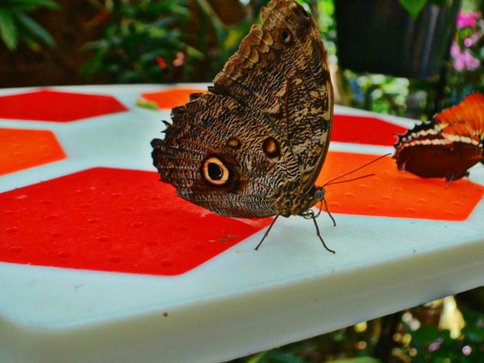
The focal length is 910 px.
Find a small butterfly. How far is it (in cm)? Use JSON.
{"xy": [446, 141], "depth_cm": 39.3}
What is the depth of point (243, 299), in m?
0.299
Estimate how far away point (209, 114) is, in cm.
34.9
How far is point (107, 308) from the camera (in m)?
0.285
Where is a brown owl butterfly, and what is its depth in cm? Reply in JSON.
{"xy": [256, 124], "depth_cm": 34.7}
